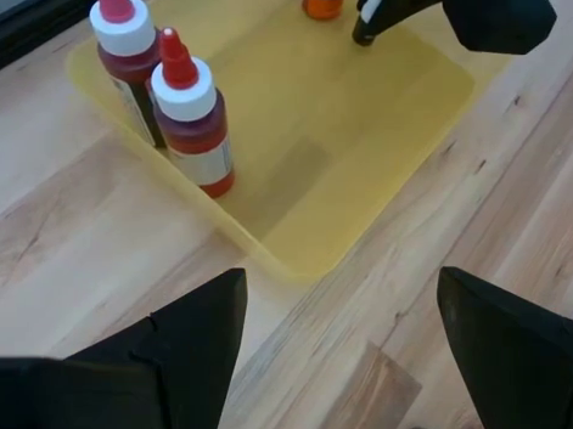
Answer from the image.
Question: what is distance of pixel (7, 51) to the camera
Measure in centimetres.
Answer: 29.2 cm.

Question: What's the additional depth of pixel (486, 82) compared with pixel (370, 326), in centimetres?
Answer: 8.0 cm.

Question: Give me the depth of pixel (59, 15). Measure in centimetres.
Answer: 30.6 cm.

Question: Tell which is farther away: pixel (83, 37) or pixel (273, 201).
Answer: Pixel (83, 37).

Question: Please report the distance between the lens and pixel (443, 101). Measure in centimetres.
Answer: 30.7 cm.

